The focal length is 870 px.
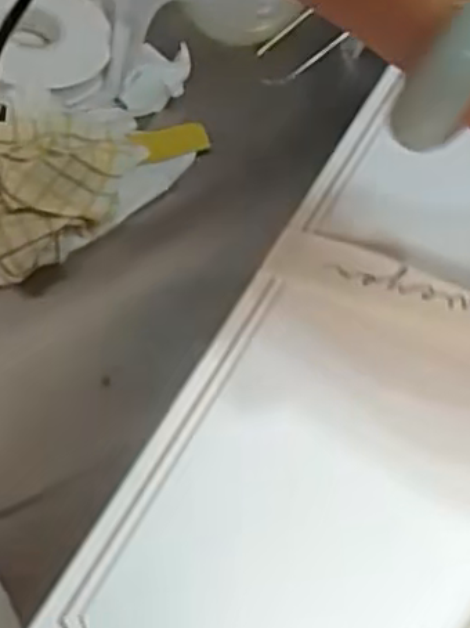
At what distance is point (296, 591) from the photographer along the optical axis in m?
0.260

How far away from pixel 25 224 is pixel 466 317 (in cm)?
36.0

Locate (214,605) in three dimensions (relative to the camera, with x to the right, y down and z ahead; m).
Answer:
(-0.005, 0.080, 0.259)

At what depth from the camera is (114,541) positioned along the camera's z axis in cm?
26.4

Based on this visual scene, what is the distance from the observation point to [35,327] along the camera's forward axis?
119.7 centimetres

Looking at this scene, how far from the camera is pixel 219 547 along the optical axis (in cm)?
26.6

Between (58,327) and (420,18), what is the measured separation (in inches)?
41.21

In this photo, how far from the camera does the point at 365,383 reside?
28.1 cm

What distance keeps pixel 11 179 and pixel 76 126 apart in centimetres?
6.5

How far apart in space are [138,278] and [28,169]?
1.890 ft

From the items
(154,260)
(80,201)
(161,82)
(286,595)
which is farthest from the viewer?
(154,260)

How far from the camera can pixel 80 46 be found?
0.631 m

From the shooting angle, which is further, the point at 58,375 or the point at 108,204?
the point at 58,375

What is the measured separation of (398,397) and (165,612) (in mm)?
92

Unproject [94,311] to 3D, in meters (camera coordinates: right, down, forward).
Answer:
(-0.183, -0.006, 1.172)

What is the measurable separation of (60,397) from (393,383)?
3.164 ft

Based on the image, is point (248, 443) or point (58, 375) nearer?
point (248, 443)

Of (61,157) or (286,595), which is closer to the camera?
(286,595)

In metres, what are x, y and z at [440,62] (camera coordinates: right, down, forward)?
(0.045, -0.055, 0.184)

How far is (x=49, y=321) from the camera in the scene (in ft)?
3.905

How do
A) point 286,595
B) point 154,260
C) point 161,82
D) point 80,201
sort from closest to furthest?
point 286,595 < point 80,201 < point 161,82 < point 154,260

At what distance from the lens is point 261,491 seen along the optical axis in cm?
27.2

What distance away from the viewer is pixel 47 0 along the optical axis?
66.0 cm
